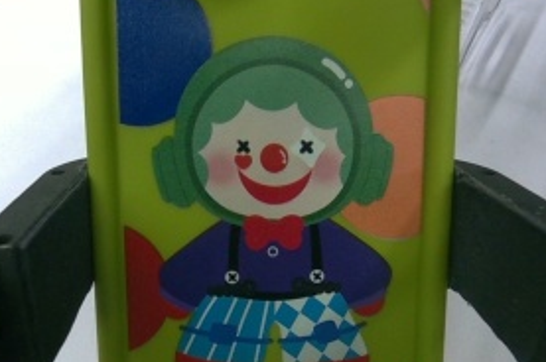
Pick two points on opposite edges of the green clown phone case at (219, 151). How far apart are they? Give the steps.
Physical size: about 6.8 cm
Edges: (89, 151), (452, 151)
Size in pixels = 452 - 89 = 363 px
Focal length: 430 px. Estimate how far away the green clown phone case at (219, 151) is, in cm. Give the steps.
Depth = focal length * physical size / size in pixels = 430 * 6.8 / 363 = 8.1 cm
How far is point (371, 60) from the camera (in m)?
0.078
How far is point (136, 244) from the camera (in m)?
0.084
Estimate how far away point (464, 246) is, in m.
0.080
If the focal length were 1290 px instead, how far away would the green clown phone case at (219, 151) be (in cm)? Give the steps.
Depth = focal length * physical size / size in pixels = 1290 * 6.8 / 363 = 24.2 cm
